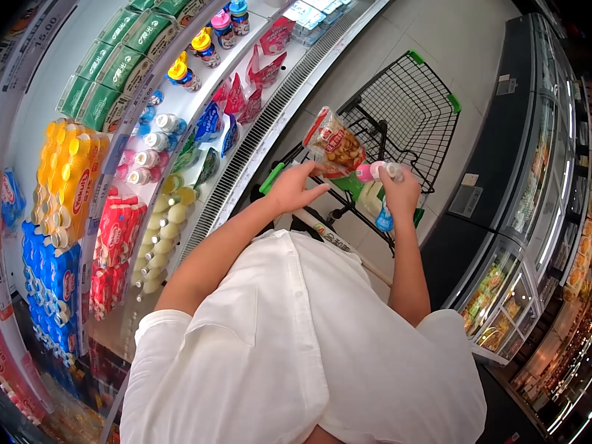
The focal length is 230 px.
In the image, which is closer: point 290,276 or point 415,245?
point 290,276

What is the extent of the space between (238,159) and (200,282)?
0.755 meters

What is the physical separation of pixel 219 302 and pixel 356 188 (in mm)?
675

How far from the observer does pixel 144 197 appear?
25.02 inches

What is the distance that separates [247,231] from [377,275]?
16.47 inches

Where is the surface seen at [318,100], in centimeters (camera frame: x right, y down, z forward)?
(17.1, -91.4, 154.3)

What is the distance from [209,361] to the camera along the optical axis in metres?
0.200

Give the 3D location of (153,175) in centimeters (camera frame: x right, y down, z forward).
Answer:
(-42.9, -14.4, 58.2)

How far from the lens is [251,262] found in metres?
0.394

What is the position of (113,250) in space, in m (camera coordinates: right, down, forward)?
(-0.566, 0.082, 0.539)

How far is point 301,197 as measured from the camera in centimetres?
51.0

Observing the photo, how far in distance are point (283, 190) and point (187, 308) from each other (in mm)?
314

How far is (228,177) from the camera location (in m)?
1.010

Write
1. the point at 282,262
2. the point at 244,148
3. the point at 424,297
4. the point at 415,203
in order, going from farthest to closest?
1. the point at 244,148
2. the point at 415,203
3. the point at 424,297
4. the point at 282,262

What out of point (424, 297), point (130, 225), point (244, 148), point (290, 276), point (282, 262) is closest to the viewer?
point (290, 276)

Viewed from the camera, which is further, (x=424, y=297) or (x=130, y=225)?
(x=130, y=225)

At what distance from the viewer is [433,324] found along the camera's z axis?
0.962ft

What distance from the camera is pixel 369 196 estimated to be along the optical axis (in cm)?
74.6

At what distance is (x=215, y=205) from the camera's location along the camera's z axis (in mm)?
1034

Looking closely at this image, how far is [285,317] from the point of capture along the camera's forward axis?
0.884ft

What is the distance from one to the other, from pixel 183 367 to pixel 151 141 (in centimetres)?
52.7

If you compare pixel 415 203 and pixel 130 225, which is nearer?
pixel 415 203

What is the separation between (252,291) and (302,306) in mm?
76
